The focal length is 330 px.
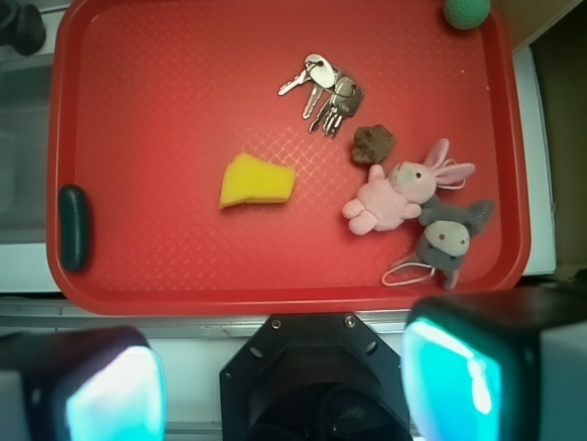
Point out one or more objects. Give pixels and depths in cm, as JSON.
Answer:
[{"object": "sponge", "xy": [256, 181], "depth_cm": 26.6}]

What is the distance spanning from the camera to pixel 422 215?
0.886 feet

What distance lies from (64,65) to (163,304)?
0.227 meters

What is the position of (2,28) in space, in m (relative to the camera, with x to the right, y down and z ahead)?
(-0.255, -0.169, 0.256)

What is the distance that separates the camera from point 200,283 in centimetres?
27.8

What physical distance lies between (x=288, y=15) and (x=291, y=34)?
0.062ft

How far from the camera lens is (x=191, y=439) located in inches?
10.64

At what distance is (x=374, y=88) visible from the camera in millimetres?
293

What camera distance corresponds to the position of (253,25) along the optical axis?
294 mm

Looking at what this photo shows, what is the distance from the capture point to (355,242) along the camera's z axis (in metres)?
0.284

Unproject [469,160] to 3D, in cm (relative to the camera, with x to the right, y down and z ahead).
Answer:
(15.5, -5.3, 29.2)

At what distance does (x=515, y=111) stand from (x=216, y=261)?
29.0cm

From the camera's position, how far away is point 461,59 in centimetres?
29.9

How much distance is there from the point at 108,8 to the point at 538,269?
0.462m

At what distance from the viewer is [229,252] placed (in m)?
0.280
